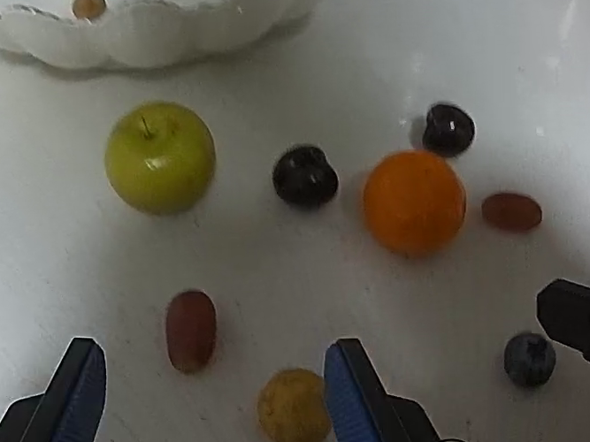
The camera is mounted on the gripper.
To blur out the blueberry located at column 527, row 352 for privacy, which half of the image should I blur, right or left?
right
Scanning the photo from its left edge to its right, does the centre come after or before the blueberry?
before
